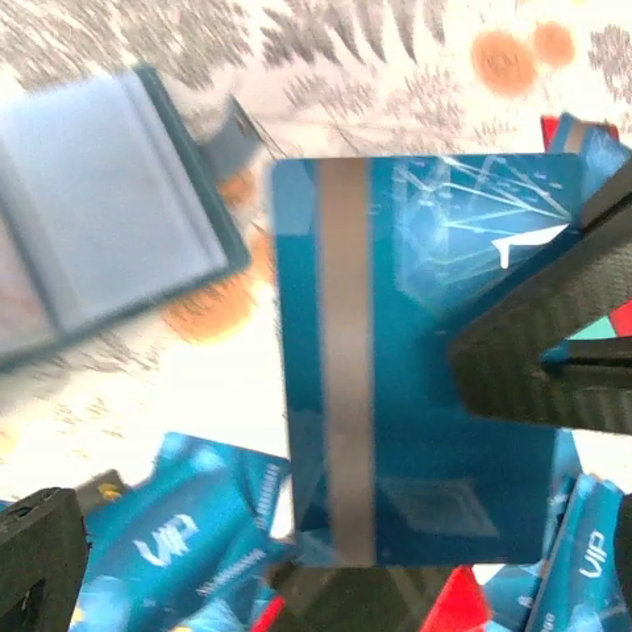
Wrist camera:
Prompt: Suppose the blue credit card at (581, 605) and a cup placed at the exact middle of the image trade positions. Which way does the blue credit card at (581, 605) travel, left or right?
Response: left

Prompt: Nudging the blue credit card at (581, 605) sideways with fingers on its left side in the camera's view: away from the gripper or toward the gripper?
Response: away from the gripper

